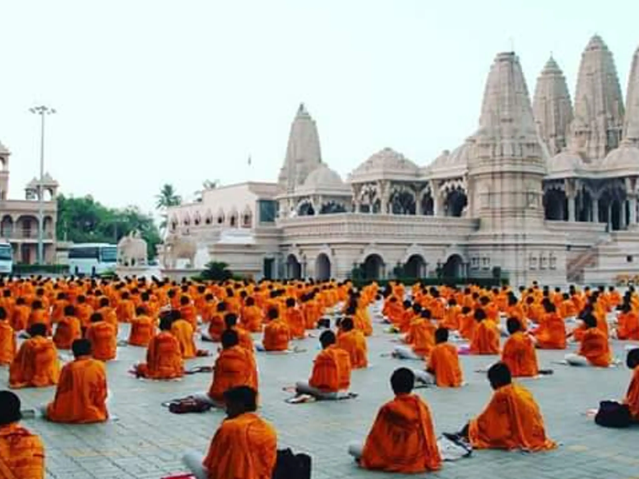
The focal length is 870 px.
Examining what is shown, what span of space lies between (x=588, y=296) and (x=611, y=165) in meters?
36.0

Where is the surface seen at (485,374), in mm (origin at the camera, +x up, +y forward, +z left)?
(-2355, 15198, -2905)

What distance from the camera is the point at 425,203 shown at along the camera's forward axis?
214 ft

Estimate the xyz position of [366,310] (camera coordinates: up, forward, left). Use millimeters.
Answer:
(-1928, 23722, -1278)

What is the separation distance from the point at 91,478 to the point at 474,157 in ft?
147

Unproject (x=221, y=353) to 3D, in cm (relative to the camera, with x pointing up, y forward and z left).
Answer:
(-153, 1162, 131)

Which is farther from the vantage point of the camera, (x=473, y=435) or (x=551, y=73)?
(x=551, y=73)

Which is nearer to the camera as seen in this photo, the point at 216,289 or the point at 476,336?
the point at 476,336

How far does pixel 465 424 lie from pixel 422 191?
177 ft

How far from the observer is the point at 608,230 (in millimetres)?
58541

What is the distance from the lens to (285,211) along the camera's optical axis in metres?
69.3

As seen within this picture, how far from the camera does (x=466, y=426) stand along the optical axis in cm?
977

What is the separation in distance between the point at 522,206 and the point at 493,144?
13.1 ft

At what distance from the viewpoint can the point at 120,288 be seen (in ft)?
90.5

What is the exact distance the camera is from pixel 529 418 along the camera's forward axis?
934cm

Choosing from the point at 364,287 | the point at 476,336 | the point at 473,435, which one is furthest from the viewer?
the point at 364,287

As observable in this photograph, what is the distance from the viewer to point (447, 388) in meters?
13.5

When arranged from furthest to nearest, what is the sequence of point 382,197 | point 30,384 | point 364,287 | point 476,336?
point 382,197
point 364,287
point 476,336
point 30,384

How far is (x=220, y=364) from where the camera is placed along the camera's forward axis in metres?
11.4

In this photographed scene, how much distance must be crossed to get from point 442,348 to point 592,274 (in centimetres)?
4021

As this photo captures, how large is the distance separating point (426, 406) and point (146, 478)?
2.76 metres

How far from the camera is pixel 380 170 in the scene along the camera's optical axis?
6206 cm

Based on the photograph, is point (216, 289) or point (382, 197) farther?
point (382, 197)
